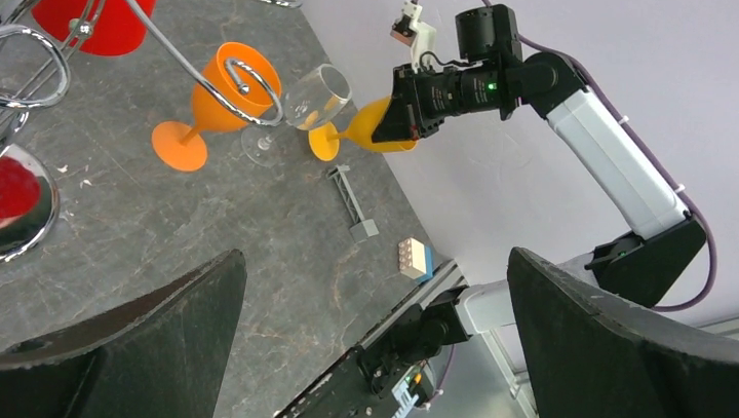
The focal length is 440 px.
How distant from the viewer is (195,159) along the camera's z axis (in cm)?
59.5

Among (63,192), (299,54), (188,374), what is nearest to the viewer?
(188,374)

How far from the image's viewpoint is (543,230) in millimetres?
857

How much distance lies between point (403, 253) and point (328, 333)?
25.2 centimetres

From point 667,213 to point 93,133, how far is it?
0.644 m

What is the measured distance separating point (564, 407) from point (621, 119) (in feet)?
1.591

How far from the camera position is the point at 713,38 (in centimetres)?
64.8

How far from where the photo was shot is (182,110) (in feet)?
2.018

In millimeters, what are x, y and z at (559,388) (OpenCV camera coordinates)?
(45, 43, 105)

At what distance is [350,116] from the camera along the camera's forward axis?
93.8cm

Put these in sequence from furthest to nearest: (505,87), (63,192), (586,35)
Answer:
1. (586,35)
2. (505,87)
3. (63,192)

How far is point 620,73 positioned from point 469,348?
57.5 cm

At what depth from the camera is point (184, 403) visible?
10.2cm

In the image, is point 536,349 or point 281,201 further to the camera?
point 281,201

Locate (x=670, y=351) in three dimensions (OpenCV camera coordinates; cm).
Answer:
(4.5, 2.1, 6.4)

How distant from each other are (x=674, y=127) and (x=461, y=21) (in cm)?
44.0

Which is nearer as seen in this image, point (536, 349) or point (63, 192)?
point (536, 349)

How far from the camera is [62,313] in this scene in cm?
41.7

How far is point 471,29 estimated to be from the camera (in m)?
0.516

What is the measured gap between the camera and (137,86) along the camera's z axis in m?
0.578

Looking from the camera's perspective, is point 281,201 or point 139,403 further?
point 281,201

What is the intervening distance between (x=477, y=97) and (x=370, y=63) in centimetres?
48.5

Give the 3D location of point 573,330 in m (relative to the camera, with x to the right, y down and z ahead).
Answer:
(0.045, 0.027, 0.096)
